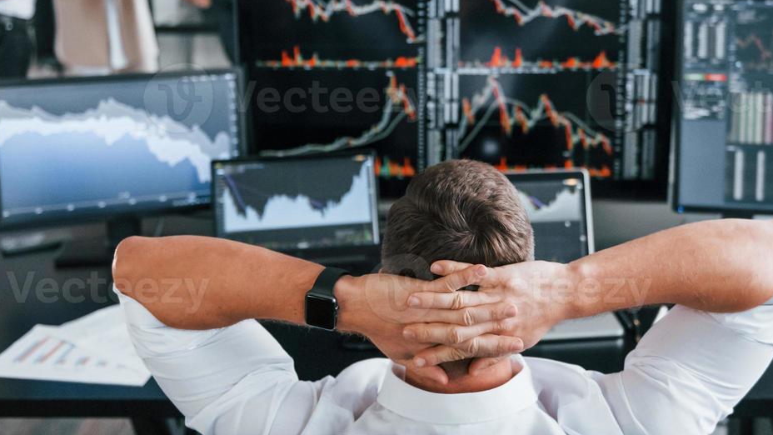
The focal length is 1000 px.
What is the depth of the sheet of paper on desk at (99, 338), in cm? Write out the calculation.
Edge pixels: (113, 305), (144, 381)
True size: about 13.1 cm
Apparent size = sqrt((144 - 113)^2 + (381 - 305)^2) = 82 px
Distance = focal length * true size / apparent size = 1000 * 13.1 / 82 = 159.8 cm
